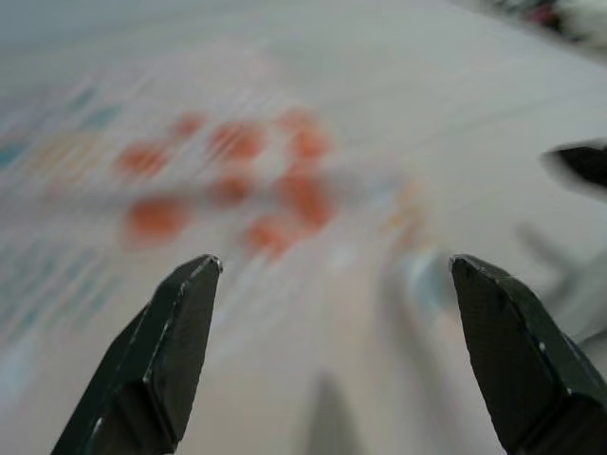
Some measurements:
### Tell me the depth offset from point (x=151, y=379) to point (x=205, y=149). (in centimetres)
~36.6 cm

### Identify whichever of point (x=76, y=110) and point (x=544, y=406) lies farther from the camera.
point (x=76, y=110)

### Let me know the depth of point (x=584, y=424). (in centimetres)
~6.3 cm

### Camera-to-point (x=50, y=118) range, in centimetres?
~50.5 cm

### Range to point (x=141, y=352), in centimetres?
~6.8 cm

